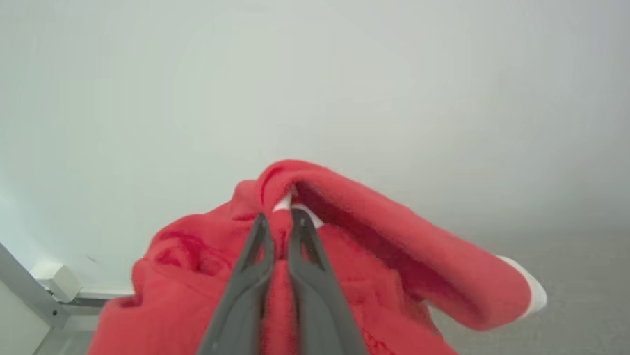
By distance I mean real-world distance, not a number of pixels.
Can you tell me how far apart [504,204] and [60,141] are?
2.344 ft

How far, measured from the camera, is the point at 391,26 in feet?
1.371

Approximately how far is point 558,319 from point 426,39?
1.046 ft

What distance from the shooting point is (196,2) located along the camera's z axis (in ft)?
1.362

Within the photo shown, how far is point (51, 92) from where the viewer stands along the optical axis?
48.6cm

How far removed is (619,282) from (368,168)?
0.985 ft

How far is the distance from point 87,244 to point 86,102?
1.092 feet

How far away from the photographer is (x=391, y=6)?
408 mm

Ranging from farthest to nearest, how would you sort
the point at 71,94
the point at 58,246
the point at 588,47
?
the point at 58,246 > the point at 71,94 > the point at 588,47

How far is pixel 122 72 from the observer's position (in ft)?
1.529

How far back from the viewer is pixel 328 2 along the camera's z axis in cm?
40.9

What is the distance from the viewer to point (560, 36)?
0.408 meters

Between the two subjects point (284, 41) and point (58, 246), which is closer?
point (284, 41)

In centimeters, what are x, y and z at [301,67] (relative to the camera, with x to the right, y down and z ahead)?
(-1.9, -13.9, 44.9)

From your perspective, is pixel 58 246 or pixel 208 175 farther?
pixel 58 246

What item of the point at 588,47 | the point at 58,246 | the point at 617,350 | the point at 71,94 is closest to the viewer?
the point at 617,350

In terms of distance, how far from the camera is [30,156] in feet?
1.813

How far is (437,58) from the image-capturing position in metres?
0.431

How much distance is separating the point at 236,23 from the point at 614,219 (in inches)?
23.22

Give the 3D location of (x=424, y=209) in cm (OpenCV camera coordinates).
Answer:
(16.7, 5.0, 53.8)

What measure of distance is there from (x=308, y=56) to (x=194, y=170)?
255mm

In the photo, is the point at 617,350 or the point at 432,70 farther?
the point at 432,70

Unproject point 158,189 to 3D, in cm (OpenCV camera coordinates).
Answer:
(-27.5, 2.1, 56.7)
